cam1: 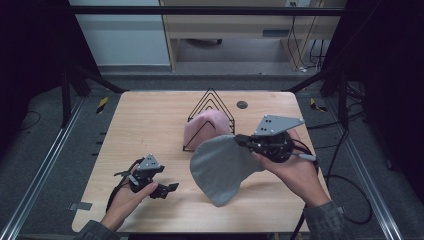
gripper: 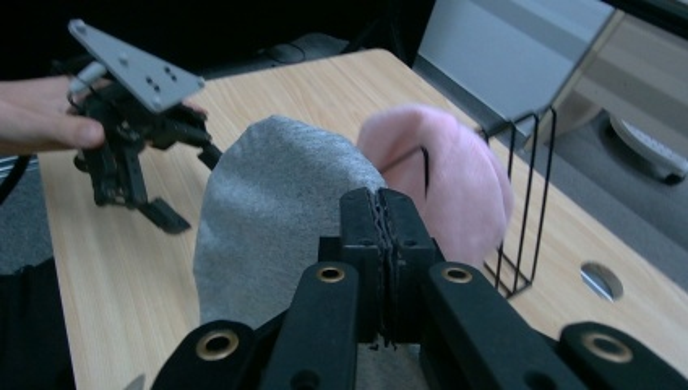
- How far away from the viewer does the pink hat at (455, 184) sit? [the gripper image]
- roughly 24 centimeters
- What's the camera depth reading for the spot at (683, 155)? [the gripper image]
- roughly 111 centimeters
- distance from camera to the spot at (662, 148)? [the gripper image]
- roughly 150 centimeters
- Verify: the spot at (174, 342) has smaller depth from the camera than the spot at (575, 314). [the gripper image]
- yes
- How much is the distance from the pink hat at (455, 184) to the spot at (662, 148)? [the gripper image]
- roughly 181 centimeters
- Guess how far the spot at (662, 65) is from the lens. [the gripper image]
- roughly 108 centimeters
